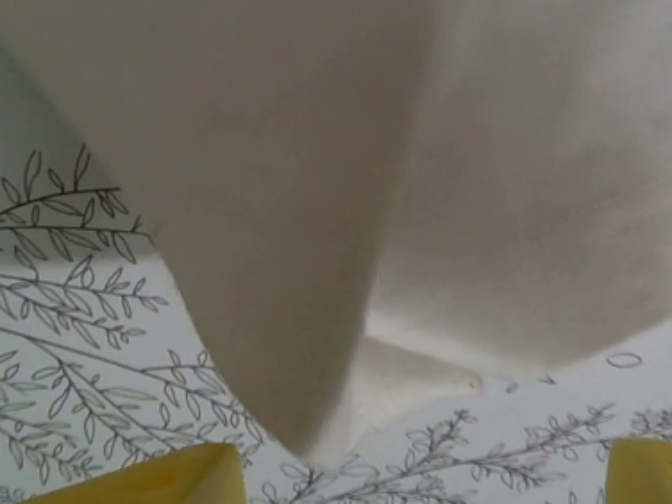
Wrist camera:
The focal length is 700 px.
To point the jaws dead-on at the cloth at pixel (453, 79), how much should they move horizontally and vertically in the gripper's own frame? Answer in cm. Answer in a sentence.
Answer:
The in-plane displacement from the gripper axis to the cloth at pixel (453, 79) amounts to 0.4 cm to the right and 4.3 cm up.
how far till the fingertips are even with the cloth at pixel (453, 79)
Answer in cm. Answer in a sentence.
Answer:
To be level with the cloth at pixel (453, 79), the gripper must still advance 4.1 cm.
